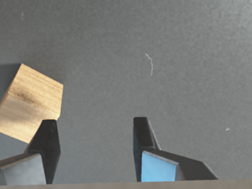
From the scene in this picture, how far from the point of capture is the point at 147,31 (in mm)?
184

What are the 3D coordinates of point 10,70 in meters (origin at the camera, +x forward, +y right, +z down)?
(0.181, -0.087, -0.018)

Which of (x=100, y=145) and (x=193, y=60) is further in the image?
(x=100, y=145)

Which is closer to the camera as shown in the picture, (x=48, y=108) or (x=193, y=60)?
(x=48, y=108)

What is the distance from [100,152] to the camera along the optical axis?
237 millimetres

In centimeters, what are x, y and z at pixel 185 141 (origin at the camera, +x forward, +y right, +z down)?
(24.8, 5.9, 4.7)

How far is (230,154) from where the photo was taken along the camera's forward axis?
26.8 cm

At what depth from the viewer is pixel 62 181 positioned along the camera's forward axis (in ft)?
0.816

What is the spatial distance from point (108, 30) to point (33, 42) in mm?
54

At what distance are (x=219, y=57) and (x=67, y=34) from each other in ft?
0.402

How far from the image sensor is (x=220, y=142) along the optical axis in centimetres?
25.6

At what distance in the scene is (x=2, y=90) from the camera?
0.616ft

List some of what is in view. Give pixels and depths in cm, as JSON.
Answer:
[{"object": "block", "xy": [27, 104], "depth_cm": 14.9}]

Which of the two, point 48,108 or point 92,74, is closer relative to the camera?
point 48,108

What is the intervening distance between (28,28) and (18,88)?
44 millimetres

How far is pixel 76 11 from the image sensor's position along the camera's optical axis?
0.551 feet

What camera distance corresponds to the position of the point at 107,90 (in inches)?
8.01

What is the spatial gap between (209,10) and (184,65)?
0.147 ft
